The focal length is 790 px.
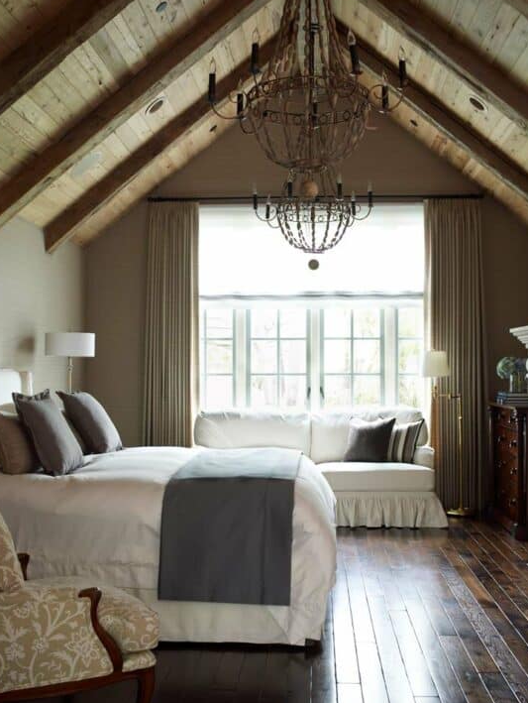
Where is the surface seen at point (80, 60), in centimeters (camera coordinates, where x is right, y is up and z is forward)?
(-110, 174, 474)

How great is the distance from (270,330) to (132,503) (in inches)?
159

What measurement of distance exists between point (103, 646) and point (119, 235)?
5.39 m

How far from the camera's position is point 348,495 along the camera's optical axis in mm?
6492

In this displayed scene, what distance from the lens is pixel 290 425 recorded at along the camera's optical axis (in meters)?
7.09

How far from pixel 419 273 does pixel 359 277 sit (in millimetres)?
579

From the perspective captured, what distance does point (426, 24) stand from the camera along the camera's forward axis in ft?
16.6

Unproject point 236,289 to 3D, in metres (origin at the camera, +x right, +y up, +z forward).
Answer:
(-0.27, 0.60, 7.68)

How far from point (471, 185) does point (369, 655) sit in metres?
5.00

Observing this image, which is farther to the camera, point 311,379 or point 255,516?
point 311,379

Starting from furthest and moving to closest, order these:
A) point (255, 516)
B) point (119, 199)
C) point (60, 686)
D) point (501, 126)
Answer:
1. point (119, 199)
2. point (501, 126)
3. point (255, 516)
4. point (60, 686)

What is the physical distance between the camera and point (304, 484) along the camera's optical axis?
13.1ft

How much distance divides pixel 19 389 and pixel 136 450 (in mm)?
1111

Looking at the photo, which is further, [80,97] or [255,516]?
[80,97]

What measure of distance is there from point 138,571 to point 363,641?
1127 millimetres

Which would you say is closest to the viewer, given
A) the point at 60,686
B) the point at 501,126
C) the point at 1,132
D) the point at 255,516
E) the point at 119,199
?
the point at 60,686

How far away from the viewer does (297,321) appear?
771cm

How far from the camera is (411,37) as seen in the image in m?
5.12

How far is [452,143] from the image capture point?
6904 millimetres

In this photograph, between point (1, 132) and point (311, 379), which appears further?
point (311, 379)

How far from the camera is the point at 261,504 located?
12.7 feet

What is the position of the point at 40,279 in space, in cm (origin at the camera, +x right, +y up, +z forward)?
(-180, 58, 641)

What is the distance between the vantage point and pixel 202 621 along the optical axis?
12.6 feet
